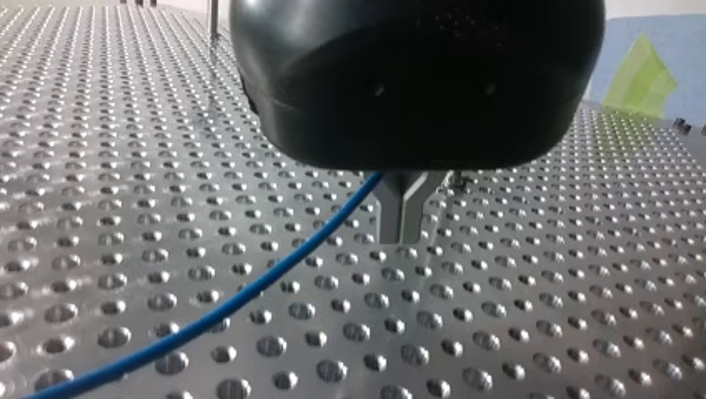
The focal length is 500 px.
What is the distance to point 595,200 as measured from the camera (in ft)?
1.020

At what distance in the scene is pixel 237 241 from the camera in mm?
204

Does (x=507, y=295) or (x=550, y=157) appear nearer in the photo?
(x=507, y=295)

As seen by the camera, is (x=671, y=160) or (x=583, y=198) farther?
(x=671, y=160)

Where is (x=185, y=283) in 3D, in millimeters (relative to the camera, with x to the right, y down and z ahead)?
(-59, 23, 174)

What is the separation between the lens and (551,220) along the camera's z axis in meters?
0.275

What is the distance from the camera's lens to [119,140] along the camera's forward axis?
27.7cm

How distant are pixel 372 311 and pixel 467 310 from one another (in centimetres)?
3.7

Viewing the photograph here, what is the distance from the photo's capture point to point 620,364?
0.173 meters

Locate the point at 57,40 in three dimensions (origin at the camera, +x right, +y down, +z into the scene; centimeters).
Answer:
(-27.2, -15.8, 45.7)

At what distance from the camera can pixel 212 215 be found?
22.2cm

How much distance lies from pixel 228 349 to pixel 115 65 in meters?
0.347

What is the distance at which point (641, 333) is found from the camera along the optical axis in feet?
0.627

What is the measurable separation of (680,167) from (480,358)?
34.5 cm

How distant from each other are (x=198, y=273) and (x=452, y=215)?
0.133 metres

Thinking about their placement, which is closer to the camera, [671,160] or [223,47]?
[671,160]

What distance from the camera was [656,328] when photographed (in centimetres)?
19.6
